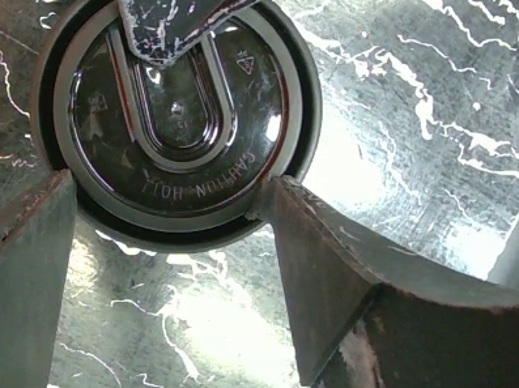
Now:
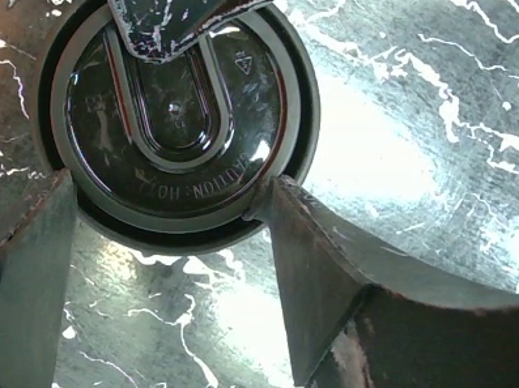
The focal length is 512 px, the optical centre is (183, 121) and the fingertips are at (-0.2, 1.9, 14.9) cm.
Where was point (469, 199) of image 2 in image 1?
[441, 194]
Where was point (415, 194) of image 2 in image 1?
[390, 188]
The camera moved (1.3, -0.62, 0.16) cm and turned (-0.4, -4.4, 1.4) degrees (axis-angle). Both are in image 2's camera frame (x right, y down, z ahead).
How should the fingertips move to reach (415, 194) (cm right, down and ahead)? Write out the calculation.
In image 1: (390, 188)
Lens distortion: small
With the camera's turn undone = (390, 188) rotated by (0.4, 4.4, -1.4) degrees = (439, 181)
Shift in x = 439 - 415 = 24 px
Pixels from centre = 439 - 183 = 256 px
Depth = (focal length * move right - pixels from centre * move ahead) / shift = (512 * 1.3 - 256 * 0.16) / 24 = (665.6 - 40.96) / 24 = 624.64 / 24 = 26.0 cm
Right of the camera = (x - centre x) * depth / focal length = (415 - 183) * 26.0 / 512 = 11.8 cm
Down from the camera = (y - centre y) * depth / focal length = (194 - 121) * 26.0 / 512 = 3.7 cm
From the fingertips = (right, down, depth) - fingertips = (11.8, 3.7, 26.0) - (-0.2, 1.9, 14.9) = (12.0, 1.8, 11.1) cm
Between the fingers? no
